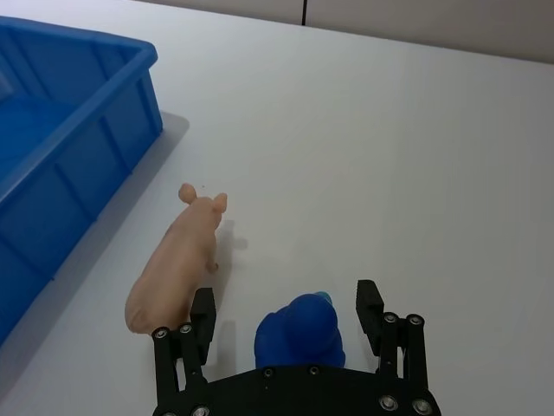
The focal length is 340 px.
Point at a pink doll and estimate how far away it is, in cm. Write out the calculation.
Pixel: (178, 264)
Endpoints: (154, 251), (205, 276)
Apparent size = √((205 - 154)² + (276 - 251)²) = 57 px
True size ≈ 2.9 cm
Distance from the camera = focal length · true size / apparent size = 340 · 2.9 / 57 = 17.3 cm
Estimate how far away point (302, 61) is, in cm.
37.8
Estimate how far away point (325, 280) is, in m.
0.215
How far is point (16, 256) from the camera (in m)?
0.180
